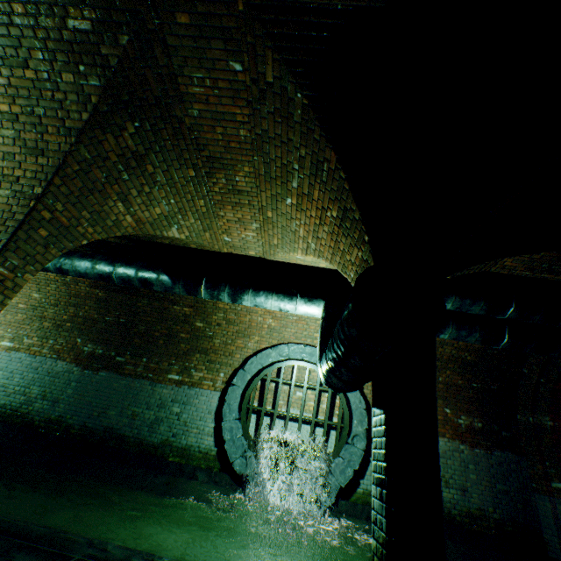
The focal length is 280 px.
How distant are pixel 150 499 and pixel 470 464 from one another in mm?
6960

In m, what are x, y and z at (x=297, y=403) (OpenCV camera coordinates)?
(0.43, 3.13, 7.12)

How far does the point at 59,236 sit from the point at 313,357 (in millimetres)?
5780

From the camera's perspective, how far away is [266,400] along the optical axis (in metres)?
7.17

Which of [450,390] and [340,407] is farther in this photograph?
[450,390]

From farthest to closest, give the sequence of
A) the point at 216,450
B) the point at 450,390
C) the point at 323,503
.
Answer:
the point at 450,390
the point at 216,450
the point at 323,503

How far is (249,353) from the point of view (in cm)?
761

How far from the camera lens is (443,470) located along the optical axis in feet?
21.1

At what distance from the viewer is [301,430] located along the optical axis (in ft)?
22.4

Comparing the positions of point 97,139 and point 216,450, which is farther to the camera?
point 216,450

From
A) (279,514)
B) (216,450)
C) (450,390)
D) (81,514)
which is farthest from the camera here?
(450,390)

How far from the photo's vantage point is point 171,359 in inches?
301

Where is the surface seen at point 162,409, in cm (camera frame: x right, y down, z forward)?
(-298, 327, 709)

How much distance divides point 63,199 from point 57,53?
1616 millimetres

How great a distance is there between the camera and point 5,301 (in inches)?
139

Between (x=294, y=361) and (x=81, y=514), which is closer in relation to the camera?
(x=81, y=514)

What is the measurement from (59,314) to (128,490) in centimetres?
536

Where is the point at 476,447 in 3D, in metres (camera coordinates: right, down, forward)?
(4.63, 3.95, 6.63)

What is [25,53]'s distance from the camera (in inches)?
123

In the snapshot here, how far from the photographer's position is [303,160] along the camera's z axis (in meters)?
3.52

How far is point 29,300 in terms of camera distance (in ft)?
27.2

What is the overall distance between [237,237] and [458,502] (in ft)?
24.4

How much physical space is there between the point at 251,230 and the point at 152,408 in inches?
207
